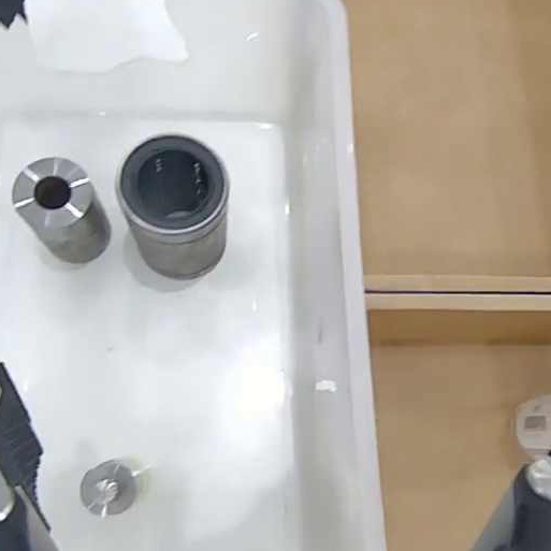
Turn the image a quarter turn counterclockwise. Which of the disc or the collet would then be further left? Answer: the collet
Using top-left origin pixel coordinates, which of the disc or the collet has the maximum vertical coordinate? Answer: the disc
